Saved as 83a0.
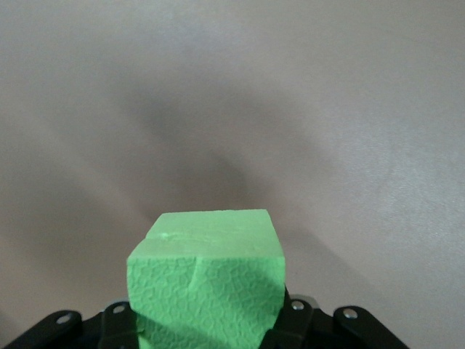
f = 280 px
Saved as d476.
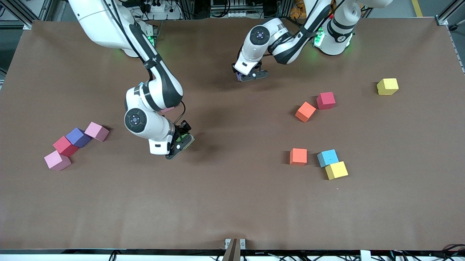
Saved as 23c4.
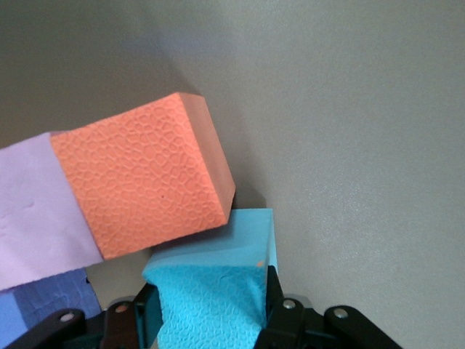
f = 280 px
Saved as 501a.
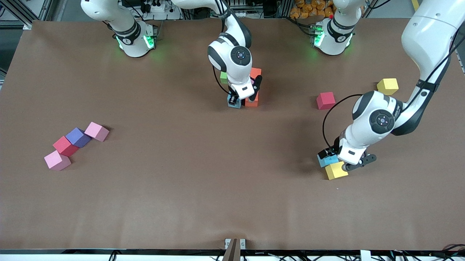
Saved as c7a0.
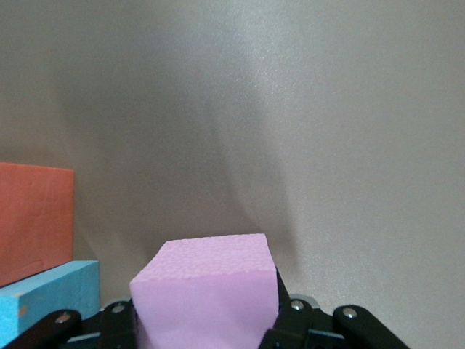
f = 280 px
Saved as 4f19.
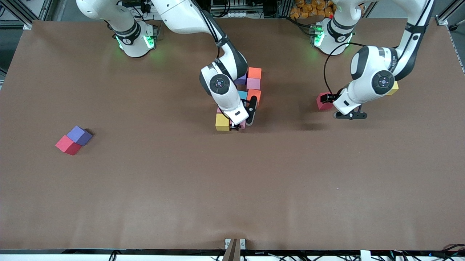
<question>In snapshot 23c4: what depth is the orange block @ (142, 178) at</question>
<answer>0.12 meters</answer>
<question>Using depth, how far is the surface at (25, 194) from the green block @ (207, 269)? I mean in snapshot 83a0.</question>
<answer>0.26 meters</answer>
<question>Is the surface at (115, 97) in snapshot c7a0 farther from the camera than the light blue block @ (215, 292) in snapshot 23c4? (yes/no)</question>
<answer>yes</answer>
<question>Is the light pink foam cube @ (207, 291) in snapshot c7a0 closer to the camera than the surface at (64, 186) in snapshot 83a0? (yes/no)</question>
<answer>yes</answer>
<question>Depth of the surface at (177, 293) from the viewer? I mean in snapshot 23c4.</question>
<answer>0.13 meters</answer>
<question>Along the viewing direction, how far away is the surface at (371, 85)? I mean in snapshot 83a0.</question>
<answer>0.20 meters</answer>
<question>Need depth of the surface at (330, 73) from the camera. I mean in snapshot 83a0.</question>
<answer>0.20 meters</answer>
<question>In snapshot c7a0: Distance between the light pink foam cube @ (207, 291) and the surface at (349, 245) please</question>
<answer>0.10 meters</answer>
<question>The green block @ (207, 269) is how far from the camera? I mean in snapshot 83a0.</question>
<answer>0.11 meters</answer>
